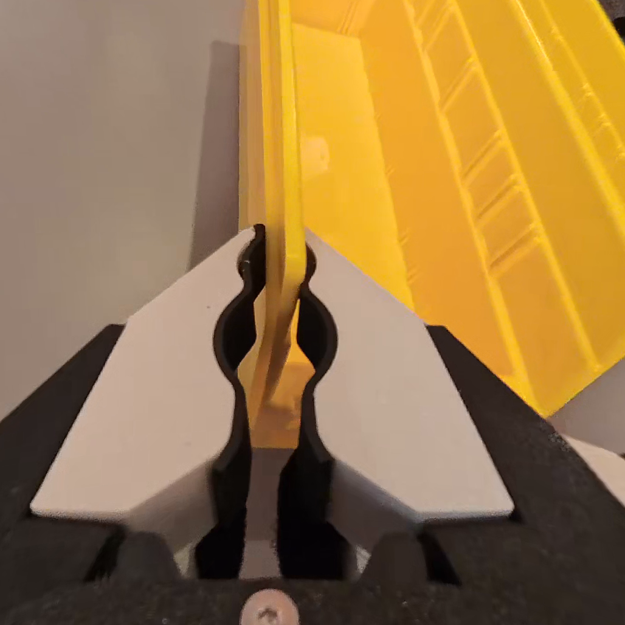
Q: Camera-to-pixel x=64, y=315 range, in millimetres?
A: I'd say 241 millimeters.
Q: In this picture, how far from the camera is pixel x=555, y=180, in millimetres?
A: Maybe 181 millimeters.
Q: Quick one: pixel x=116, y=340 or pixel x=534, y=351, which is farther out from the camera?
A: pixel x=534, y=351
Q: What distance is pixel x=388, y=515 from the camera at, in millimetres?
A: It's roughly 68 millimeters from the lens.
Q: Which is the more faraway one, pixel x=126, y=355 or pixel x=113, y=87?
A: Pixel x=113, y=87 is farther.
